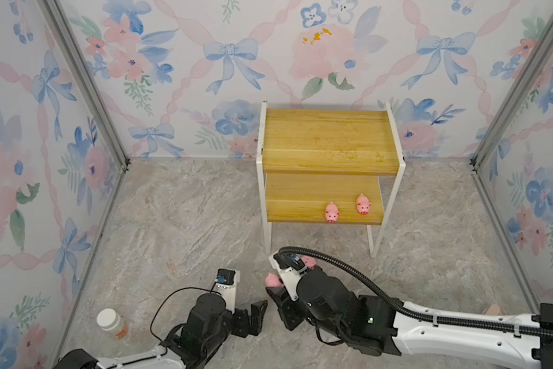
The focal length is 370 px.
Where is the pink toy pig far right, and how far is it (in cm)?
(363, 203), 88.4 cm
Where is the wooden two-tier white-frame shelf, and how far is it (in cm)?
(319, 166), 75.9 cm
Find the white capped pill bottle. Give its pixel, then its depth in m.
(109, 319), 0.819 m
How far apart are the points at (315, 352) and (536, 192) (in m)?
0.720
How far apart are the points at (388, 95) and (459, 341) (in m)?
0.764
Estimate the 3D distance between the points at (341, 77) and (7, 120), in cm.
79.0
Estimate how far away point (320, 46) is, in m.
0.961
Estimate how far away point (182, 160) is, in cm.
123.4
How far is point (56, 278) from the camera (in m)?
0.919
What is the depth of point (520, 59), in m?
0.978
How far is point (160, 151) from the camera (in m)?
1.236
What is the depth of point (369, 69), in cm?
101.1
